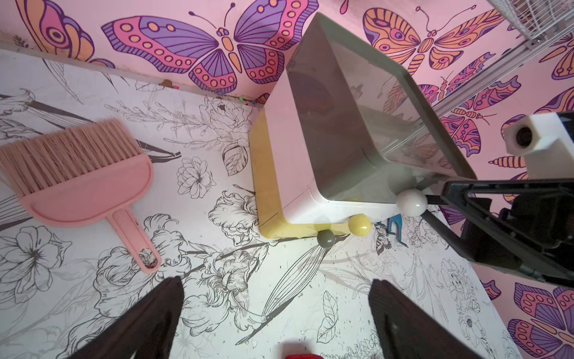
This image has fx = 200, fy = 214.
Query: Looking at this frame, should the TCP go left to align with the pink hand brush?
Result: Yep
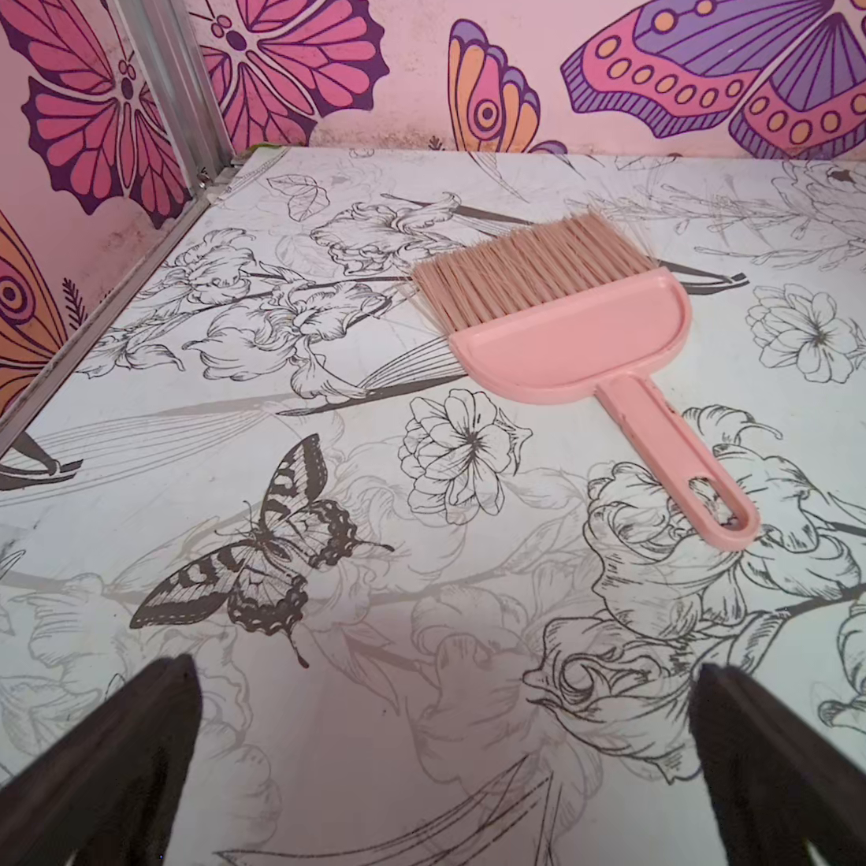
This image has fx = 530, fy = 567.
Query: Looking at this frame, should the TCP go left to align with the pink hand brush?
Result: Nope
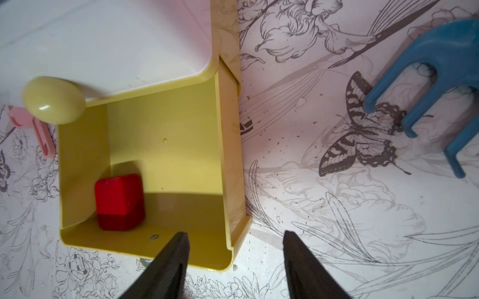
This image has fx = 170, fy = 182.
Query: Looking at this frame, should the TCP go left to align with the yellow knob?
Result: Yep
